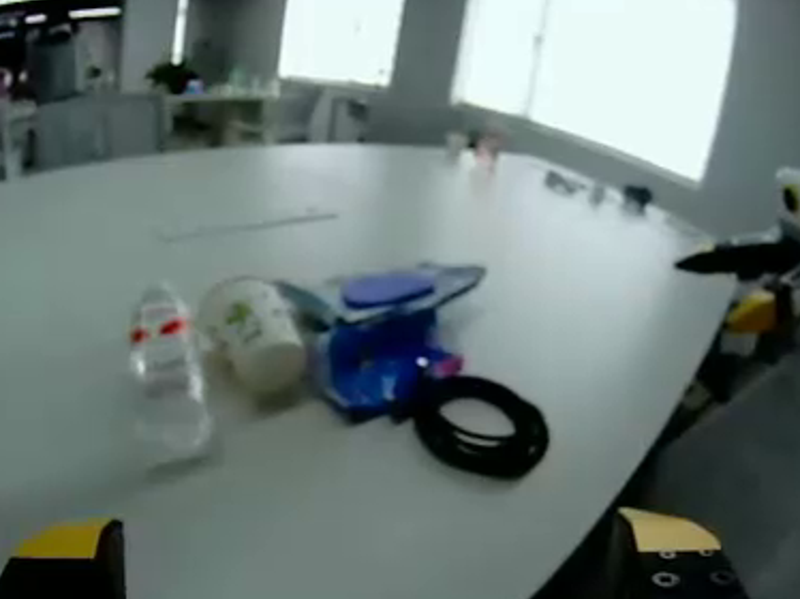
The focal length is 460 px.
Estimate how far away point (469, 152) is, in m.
1.653
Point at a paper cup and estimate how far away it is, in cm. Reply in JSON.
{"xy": [247, 315], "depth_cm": 33.3}
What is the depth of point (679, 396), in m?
0.411
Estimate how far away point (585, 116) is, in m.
2.148
